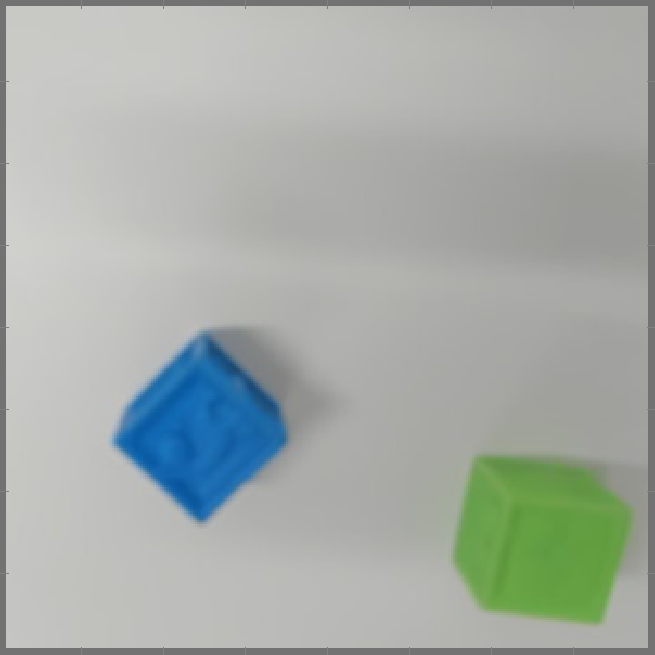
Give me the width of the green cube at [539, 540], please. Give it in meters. 0.076 m
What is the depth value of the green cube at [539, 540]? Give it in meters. 0.401 m
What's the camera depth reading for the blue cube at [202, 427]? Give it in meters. 0.390 m
